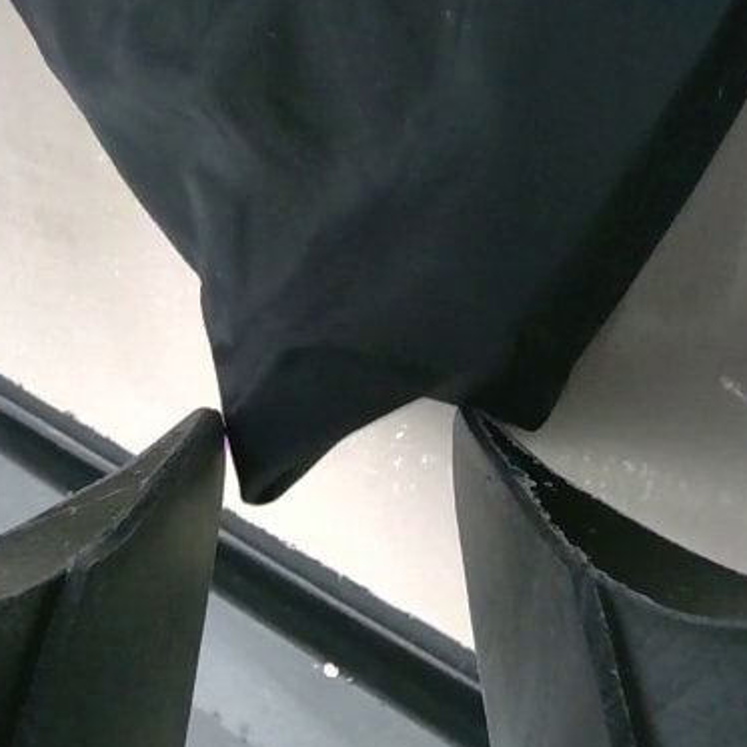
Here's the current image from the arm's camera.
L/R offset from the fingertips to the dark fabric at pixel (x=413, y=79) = right: 1.2 cm
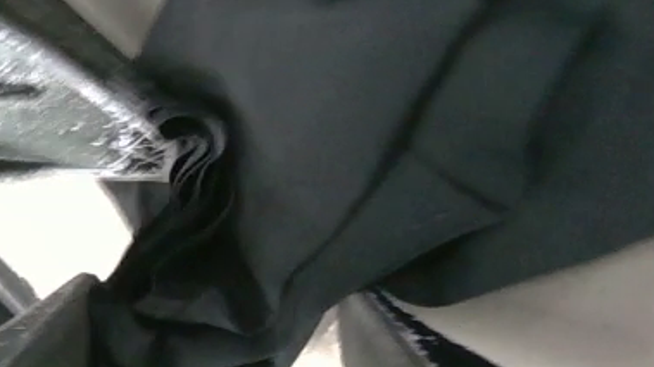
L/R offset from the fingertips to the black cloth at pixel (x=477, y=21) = right: 4.4 cm
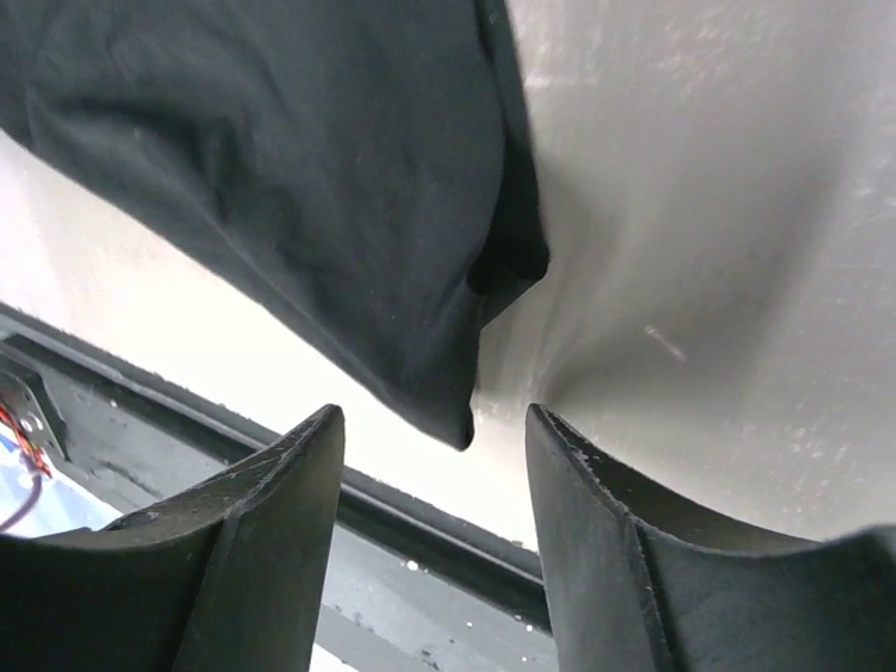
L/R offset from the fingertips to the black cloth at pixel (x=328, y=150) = left: 2.7 cm
